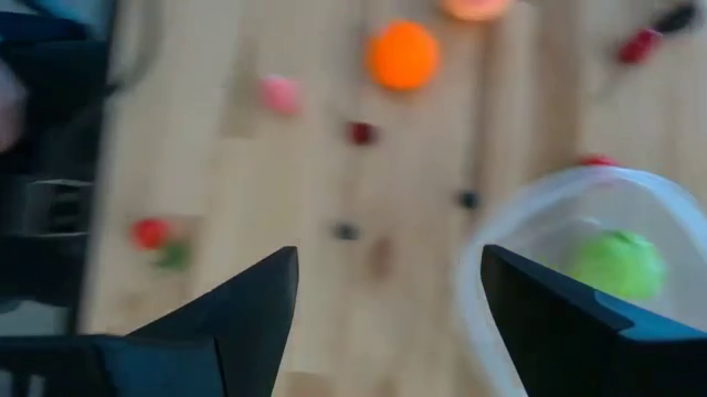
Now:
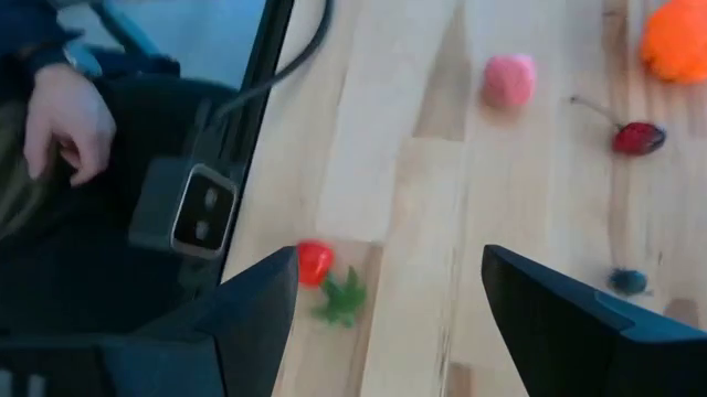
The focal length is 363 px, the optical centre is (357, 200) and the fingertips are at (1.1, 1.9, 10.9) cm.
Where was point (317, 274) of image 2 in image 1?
[157, 240]
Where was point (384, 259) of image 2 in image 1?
[206, 227]
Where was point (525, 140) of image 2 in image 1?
[293, 137]
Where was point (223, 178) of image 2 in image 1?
[72, 180]
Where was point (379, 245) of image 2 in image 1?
[202, 217]
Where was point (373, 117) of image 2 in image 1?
[189, 123]
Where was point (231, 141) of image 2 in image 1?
[80, 149]
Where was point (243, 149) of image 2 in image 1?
[89, 154]
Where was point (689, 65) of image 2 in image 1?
[398, 75]
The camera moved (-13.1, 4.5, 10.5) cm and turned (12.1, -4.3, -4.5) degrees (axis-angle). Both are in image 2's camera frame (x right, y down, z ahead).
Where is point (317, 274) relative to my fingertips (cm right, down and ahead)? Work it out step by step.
Match in image 1: (157, 240)
Lens distortion: small
Without the rotation = (157, 240) rotated by (-12.1, 4.3, 4.5) degrees = (178, 302)
Shift in x = 178 − 317 = -139 px
Pixels from centre = 178 − 357 = -179 px
Depth = (focal length × move right − pixels from centre × move ahead) / shift = (363 × (-13.1) − (-179) × 10.5) / (-139) = (-4755.3 − (-1879.5)) / (-139) = -2875.8 / (-139) = 20.7 cm
Right of the camera = (x − centre x) × depth / focal length = (317 − 357) × 20.7 / 363 = -2.3 cm
Down from the camera = (y − centre y) × depth / focal length = (274 − 200) × 20.7 / 363 = 4.2 cm
From the fingertips = (right, down, depth) − fingertips = (-2.3, 4.2, 20.7) − (1.1, 1.9, 10.9) = (-3.4, 2.3, 9.8) cm
Would the fingertips close on that exact spot? no
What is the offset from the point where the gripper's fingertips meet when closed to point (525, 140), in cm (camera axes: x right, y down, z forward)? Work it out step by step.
Match in image 1: (293, 137)
Lens distortion: small
Without the rotation = (293, 137) rotated by (-12.1, 4.3, 4.5) degrees = (324, 211)
Shift in x = 324 − 525 = -201 px
Pixels from centre = 324 − 357 = -33 px
Depth = (focal length × move right − pixels from centre × move ahead) / shift = (363 × (-13.1) − (-33) × 10.5) / (-201) = (-4755.3 − (-346.5)) / (-201) = -4408.8 / (-201) = 21.9 cm
Right of the camera = (x − centre x) × depth / focal length = (525 − 357) × 21.9 / 363 = 10.1 cm
Down from the camera = (y − centre y) × depth / focal length = (140 − 200) × 21.9 / 363 = -3.6 cm
From the fingertips = (right, down, depth) − fingertips = (10.1, -3.6, 21.9) − (1.1, 1.9, 10.9) = (9.0, -5.5, 11.0) cm
Would the fingertips close on that exact spot? no
